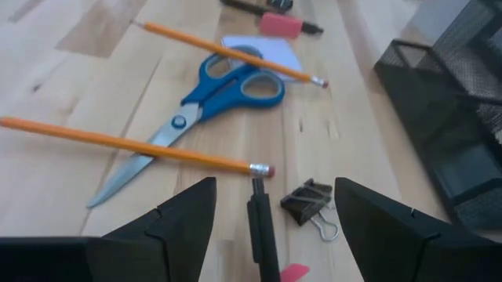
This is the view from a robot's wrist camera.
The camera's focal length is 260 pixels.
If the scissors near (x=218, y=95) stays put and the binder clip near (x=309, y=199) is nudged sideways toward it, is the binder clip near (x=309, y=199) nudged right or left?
left
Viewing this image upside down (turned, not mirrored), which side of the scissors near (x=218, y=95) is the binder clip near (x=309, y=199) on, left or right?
left
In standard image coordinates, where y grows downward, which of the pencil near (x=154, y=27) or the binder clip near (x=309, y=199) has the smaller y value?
the pencil
